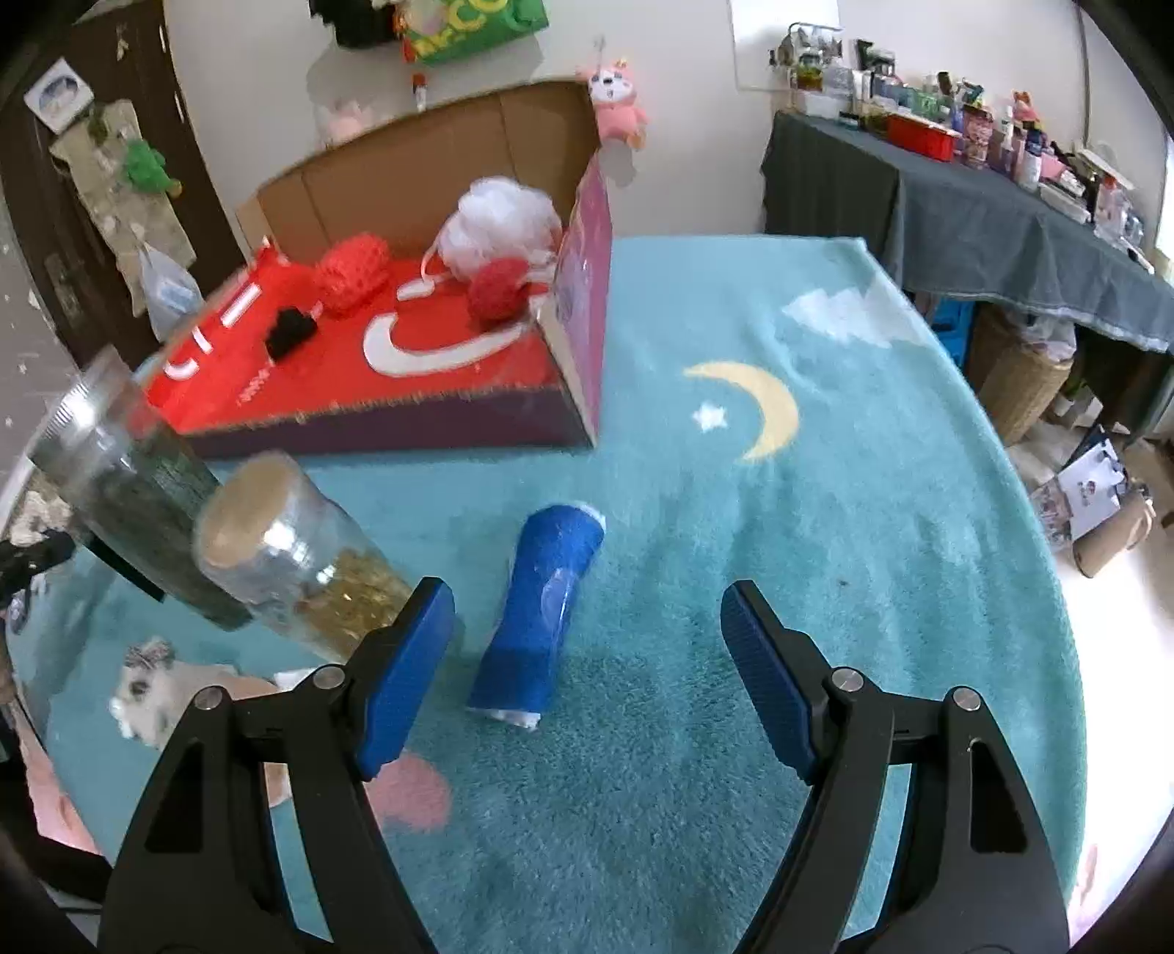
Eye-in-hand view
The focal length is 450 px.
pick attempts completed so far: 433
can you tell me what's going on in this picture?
a two-fingered gripper is held over a teal cloth with a blue roll between its fingers' reach, two jars to the left, an open cardboard box holding red and white fluffy things behind, and a cluttered table in the background.
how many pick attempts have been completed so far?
433 pick attempts have been completed so far.
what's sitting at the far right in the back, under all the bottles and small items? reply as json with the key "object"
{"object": "table covered with a dark grey cloth"}
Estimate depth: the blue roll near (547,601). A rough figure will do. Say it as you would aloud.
fourteen centimetres
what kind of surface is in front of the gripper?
it's a surface covered with a soft teal-blue cloth that has a moon and star pattern on it.
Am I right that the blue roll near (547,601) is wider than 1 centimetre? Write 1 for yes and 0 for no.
1
